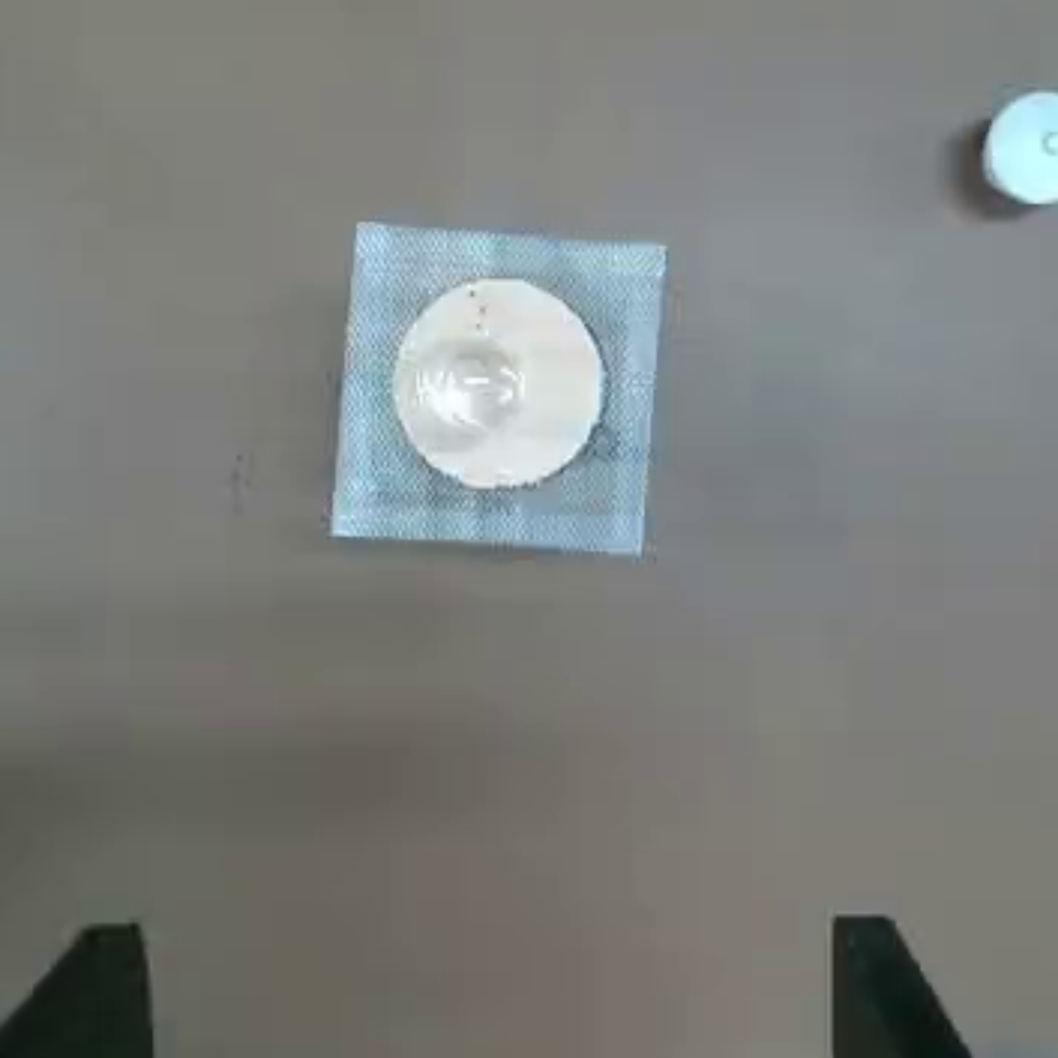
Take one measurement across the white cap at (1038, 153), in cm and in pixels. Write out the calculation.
True size ≈ 5.3 cm
Opposite edges: (1038, 91), (1038, 205)
Size in pixels = 205 - 91 = 114 px
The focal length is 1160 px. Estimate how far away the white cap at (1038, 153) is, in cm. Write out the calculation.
Depth = focal length * true size / size in pixels = 1160 * 5.3 / 114 = 53.9 cm
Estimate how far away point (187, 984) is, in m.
0.615
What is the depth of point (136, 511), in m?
0.597
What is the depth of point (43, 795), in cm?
60.8
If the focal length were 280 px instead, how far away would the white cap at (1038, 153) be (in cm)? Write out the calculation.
Depth = focal length * true size / size in pixels = 280 * 5.3 / 114 = 13.0 cm
